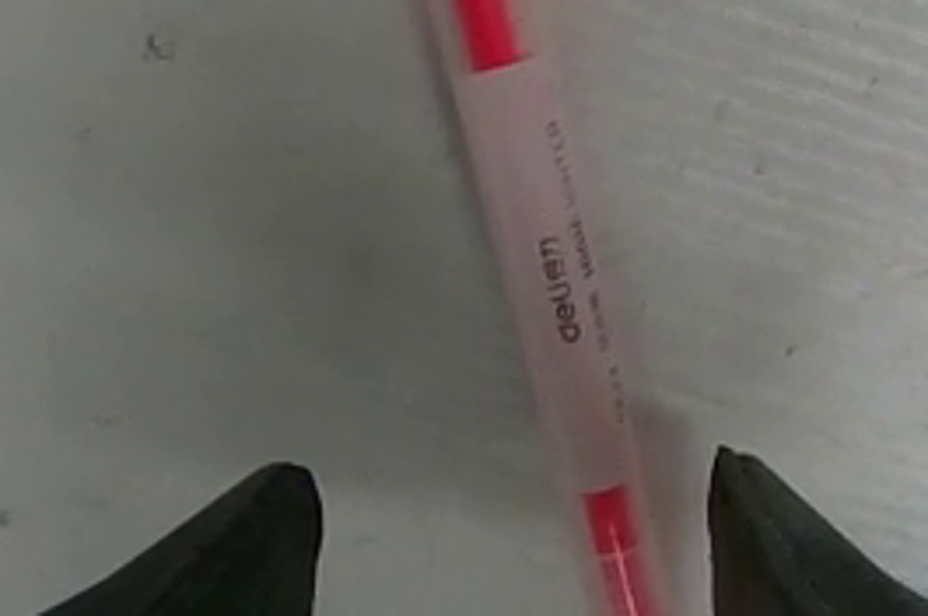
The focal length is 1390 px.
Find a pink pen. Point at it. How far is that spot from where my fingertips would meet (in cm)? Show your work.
Where the fingertips would meet: at (511, 490), depth ≈ 14.9 cm
Pink pen: at (509, 110), depth ≈ 14.6 cm
Ahead = object depth - fingertip depth = 14.6 - 14.9 = -0.3 cm
Right of the fingertips ≈ 0.0 cm
Down from the fingertips ≈ -4.0 cm
Total distance = √(ahead² + right² + down²) = √((-0.3)² + 0.0² + (-4.0)²) = 4.0 cm
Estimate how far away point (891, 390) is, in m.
0.16
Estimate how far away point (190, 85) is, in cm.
14.8
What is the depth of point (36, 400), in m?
0.16
